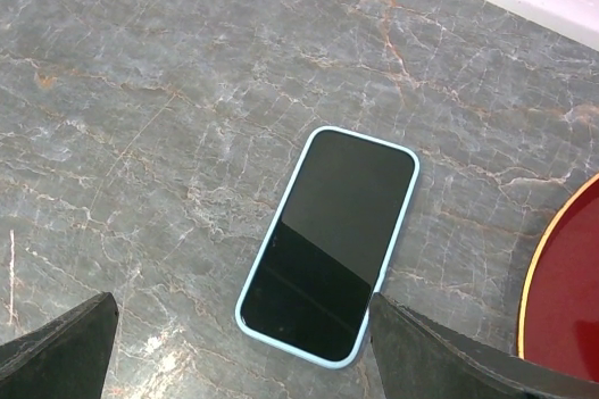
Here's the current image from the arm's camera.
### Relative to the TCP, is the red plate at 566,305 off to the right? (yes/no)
Yes.

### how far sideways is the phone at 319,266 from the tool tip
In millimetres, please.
46 millimetres right.

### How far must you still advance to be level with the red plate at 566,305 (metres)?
Around 0.054 metres.

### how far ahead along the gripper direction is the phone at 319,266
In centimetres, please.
Around 8.3 centimetres.

